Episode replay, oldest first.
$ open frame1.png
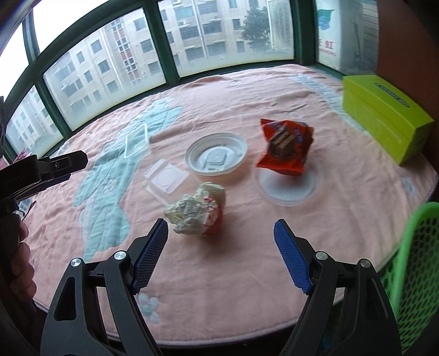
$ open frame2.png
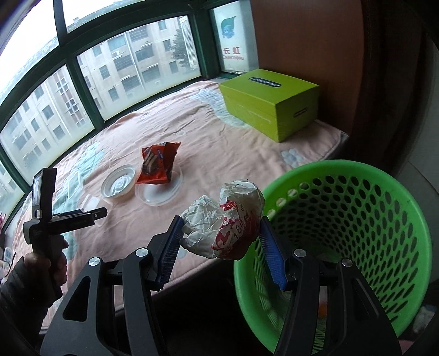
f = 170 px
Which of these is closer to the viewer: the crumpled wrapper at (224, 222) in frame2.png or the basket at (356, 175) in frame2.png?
The crumpled wrapper, I think.
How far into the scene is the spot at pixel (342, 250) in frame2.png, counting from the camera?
Maybe 277mm.
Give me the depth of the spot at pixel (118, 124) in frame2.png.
The spot at pixel (118, 124) in frame2.png sits about 590mm away.
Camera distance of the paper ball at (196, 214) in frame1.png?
155mm from the camera.
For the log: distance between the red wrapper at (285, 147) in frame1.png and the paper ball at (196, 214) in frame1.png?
About 135mm, straight-line.
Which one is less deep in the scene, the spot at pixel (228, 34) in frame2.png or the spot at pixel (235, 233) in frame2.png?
The spot at pixel (235, 233) in frame2.png, it seems.
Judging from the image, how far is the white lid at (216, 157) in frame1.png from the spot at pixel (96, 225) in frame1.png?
Around 236mm, point to point.
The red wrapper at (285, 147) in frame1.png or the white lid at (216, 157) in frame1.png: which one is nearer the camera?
The red wrapper, I think.
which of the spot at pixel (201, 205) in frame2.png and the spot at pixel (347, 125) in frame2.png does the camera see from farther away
The spot at pixel (347, 125) in frame2.png, it's more distant.
